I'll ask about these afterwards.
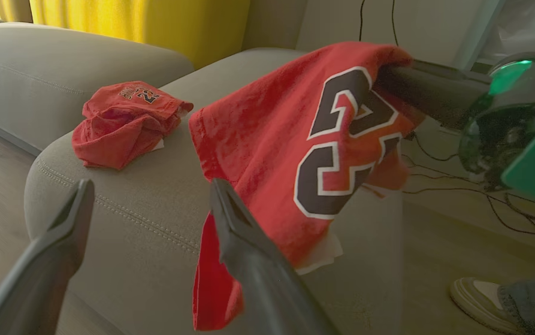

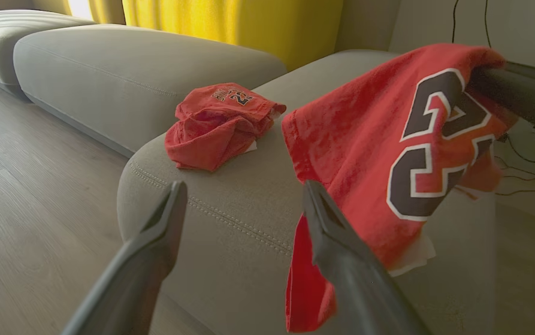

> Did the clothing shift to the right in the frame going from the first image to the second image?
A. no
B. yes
B
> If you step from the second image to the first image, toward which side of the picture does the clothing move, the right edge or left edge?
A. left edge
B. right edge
A
